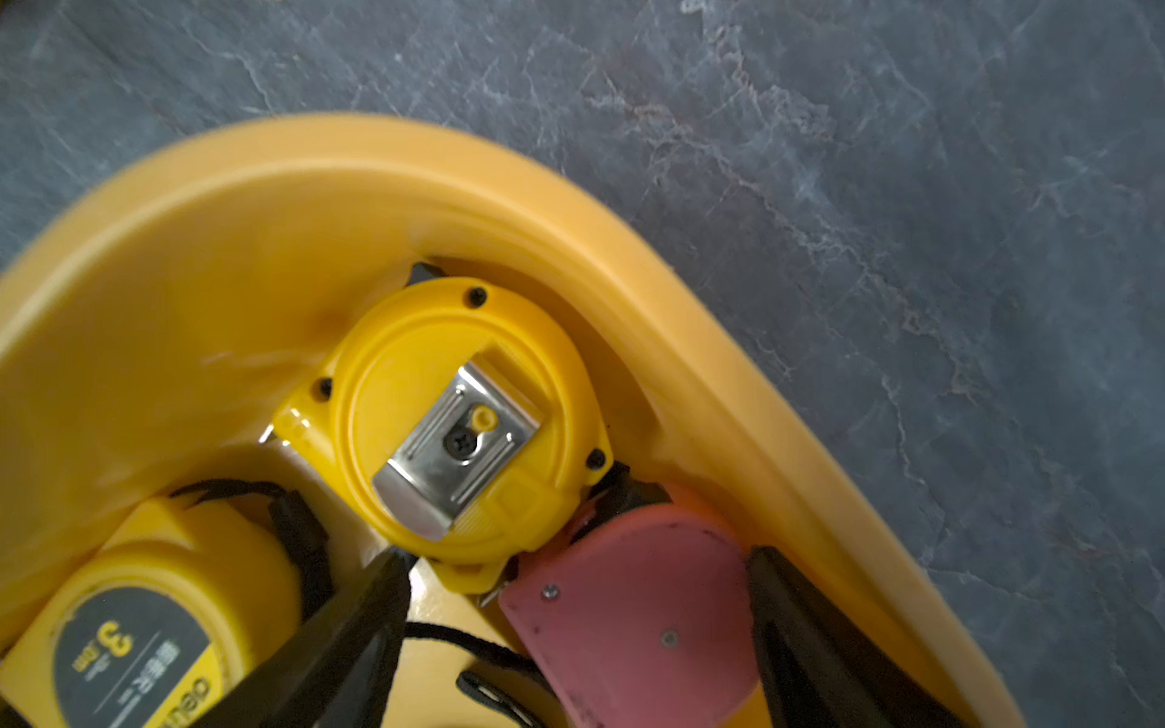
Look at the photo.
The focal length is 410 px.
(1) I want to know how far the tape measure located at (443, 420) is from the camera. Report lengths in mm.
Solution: 80 millimeters.
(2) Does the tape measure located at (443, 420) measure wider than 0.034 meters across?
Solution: Yes
